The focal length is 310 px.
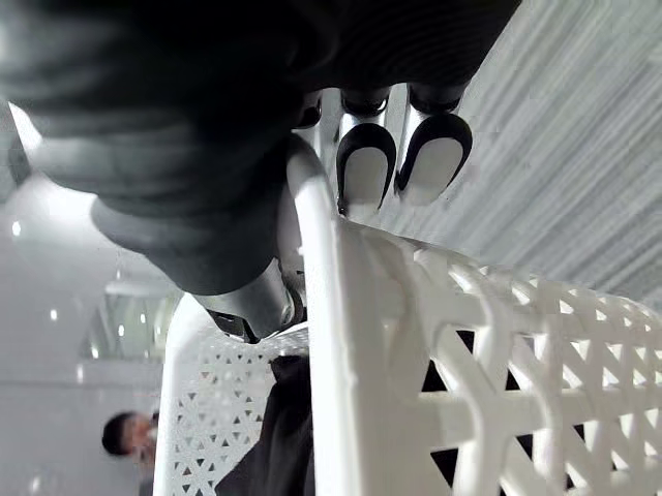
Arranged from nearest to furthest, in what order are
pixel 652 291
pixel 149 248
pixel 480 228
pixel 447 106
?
1. pixel 149 248
2. pixel 447 106
3. pixel 652 291
4. pixel 480 228

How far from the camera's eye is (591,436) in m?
0.084

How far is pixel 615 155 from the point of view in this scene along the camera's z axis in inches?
23.69

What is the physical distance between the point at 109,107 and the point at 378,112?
0.082 m

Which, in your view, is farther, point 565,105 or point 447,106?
point 565,105

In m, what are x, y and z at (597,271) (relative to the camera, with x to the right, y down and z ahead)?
(0.552, 0.021, 0.624)

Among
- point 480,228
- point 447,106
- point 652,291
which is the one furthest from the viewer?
point 480,228

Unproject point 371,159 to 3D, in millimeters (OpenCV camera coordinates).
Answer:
(17, -35, 109)

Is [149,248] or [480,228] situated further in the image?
[480,228]

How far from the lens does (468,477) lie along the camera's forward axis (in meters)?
0.058

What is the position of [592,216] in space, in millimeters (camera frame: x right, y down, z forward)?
(554, -91, 638)

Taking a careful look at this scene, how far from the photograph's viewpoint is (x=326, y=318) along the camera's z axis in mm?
52

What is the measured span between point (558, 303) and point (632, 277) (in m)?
0.675

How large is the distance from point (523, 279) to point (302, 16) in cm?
10.0

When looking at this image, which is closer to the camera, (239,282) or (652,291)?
(239,282)

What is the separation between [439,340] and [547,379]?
3.7 centimetres

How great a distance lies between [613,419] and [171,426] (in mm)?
275

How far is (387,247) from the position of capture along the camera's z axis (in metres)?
0.073

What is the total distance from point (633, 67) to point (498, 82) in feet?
1.183

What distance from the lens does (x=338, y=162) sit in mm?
113

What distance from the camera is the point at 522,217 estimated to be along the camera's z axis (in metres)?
0.786

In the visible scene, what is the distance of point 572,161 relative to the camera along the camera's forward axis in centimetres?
68.0

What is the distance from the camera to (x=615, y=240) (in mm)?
596
